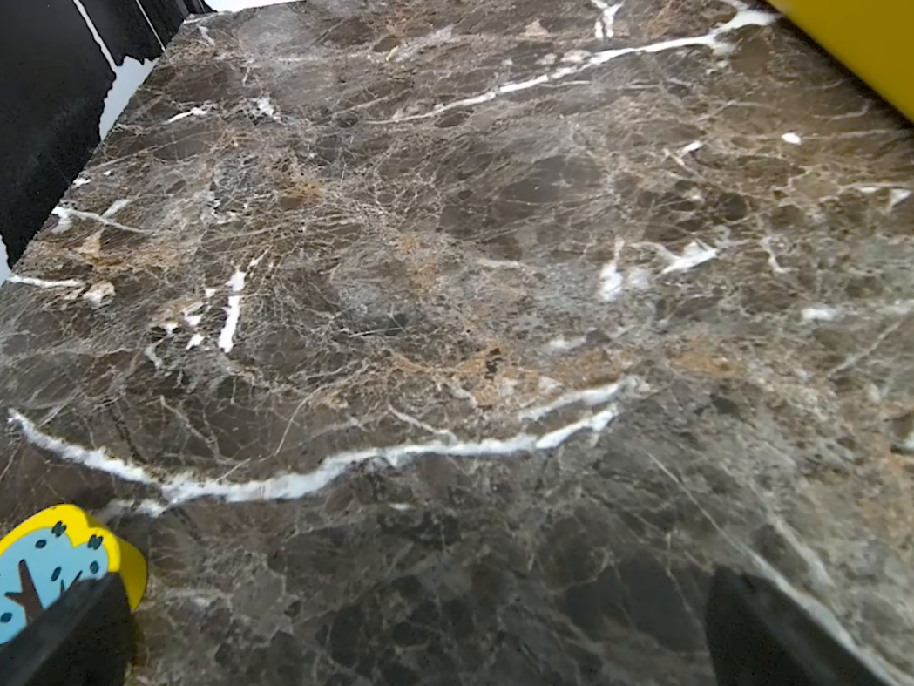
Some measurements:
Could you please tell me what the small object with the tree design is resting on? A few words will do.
On the brown marble-patterned surface
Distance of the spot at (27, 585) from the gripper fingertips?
From the end effector fingertips to the spot at (27, 585) it is 13.7 cm.
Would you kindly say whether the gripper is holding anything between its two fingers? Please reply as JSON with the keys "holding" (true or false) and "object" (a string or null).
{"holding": false, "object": null}
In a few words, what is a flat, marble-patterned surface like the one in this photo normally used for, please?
Putting things on
